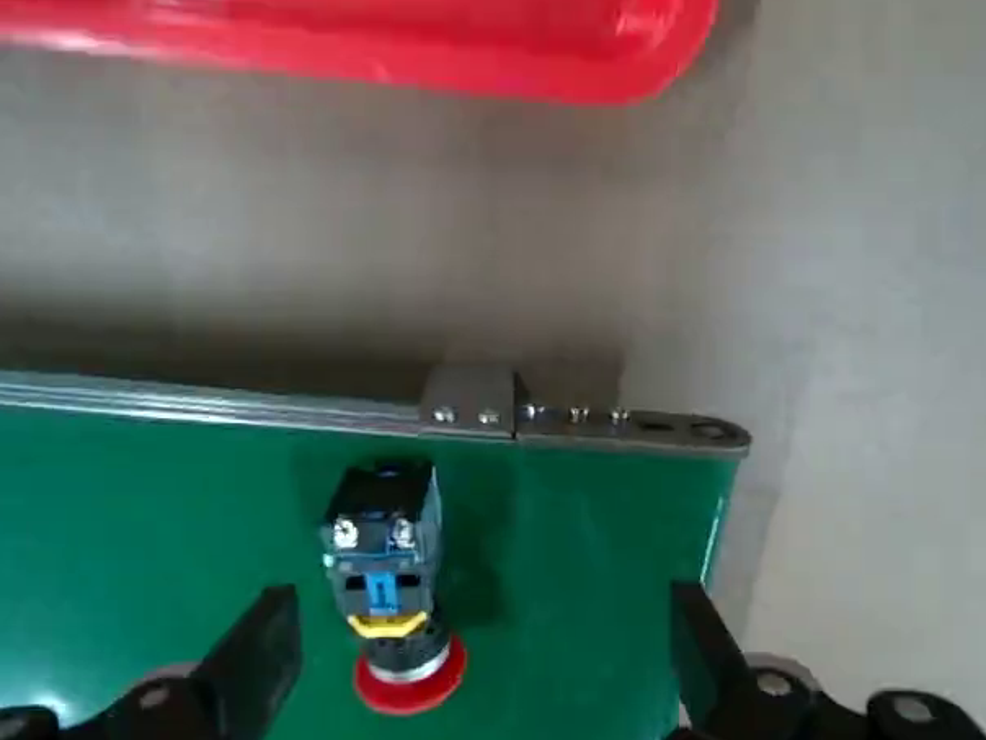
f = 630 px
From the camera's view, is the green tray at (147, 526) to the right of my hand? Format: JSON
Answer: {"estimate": false}
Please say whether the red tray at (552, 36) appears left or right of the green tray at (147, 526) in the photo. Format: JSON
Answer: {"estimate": "right"}
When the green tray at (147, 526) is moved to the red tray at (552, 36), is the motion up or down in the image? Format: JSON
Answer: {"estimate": "up"}
